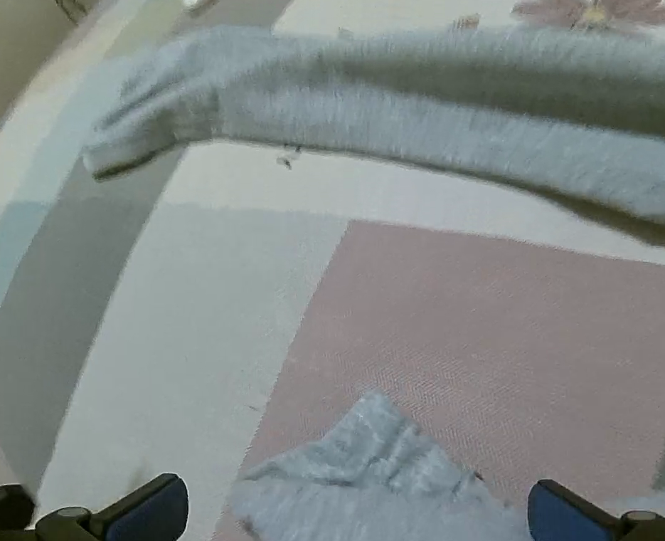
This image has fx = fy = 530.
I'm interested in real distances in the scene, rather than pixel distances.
Query: Determine the distance from point (153, 259) to point (235, 422).
Result: 15.4 cm
Query: So how far away from us is point (45, 12) in this picture?
Result: 148.8 cm
Query: What distance separates point (87, 390) from point (441, 27)?
Result: 34.3 cm
Query: Give me the range from the camera to point (395, 201).
Result: 26.8 cm
